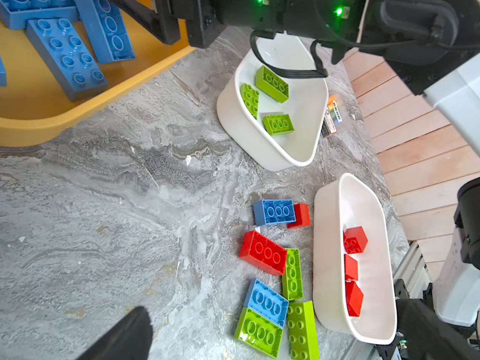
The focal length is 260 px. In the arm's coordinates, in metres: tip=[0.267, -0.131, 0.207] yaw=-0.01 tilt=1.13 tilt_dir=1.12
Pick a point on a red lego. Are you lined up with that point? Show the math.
Red lego: pixel (262, 253)
Spot straight below the gripper: (117, 321)
Error right in the picture ≈ 0.145 m
Error up in the picture ≈ 0.069 m
Picture right, in the arm's axes = (cos(yaw), sin(yaw)) = (cos(-0.01), sin(-0.01)) = (1.000, -0.010)
Picture up, in the arm's axes = (-sin(yaw), cos(yaw)) = (0.010, 1.000)
Move = error right × picture right + error up × picture up = 0.145 × (1.000, -0.010) + 0.069 × (0.010, 1.000) = (0.146, 0.068) m
New position = tip + move = (0.267, -0.131) + (0.146, 0.068) = (0.413, -0.063) m
Length of the move = √(0.146² + 0.068²) = 0.161 m
Lined up (within 0.02 m)? 0.161 ≥ 0.02, so no
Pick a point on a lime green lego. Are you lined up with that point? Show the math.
Lime green lego: pixel (300, 314)
Spot straight below the gripper: (117, 321)
Error right in the picture ≈ 0.212 m
Error up in the picture ≈ 0.006 m
Picture right, in the arm's axes = (cos(yaw), sin(yaw)) = (cos(-0.01), sin(-0.01)) = (1.000, -0.010)
Picture up, in the arm's axes = (-sin(yaw), cos(yaw)) = (0.010, 1.000)
Move = error right × picture right + error up × picture up = 0.212 × (1.000, -0.010) + 0.006 × (0.010, 1.000) = (0.212, 0.004) m
New position = tip + move = (0.267, -0.131) + (0.212, 0.004) = (0.479, -0.127) m
Length of the move = √(0.212² + 0.004²) = 0.212 m
Lined up (within 0.02 m)? 0.212 ≥ 0.02, so no
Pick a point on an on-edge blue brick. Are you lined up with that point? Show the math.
On-edge blue brick: pixel (58, 44)
Spot straight below the gripper: (117, 321)
Error right in the picture ≈ -0.109 m
Error up in the picture ≈ 0.205 m
Picture right, in the arm's axes = (cos(yaw), sin(yaw)) = (cos(-0.01), sin(-0.01)) = (1.000, -0.010)
Picture up, in the arm's axes = (-sin(yaw), cos(yaw)) = (0.010, 1.000)
Move = error right × picture right + error up × picture up = -0.109 × (1.000, -0.010) + 0.205 × (0.010, 1.000) = (-0.107, 0.206) m
New position = tip + move = (0.267, -0.131) + (-0.107, 0.206) = (0.160, 0.075) m
Length of the move = √((-0.107)² + 0.206²) = 0.232 m
Lined up (within 0.02 m)? 0.232 ≥ 0.02, so no
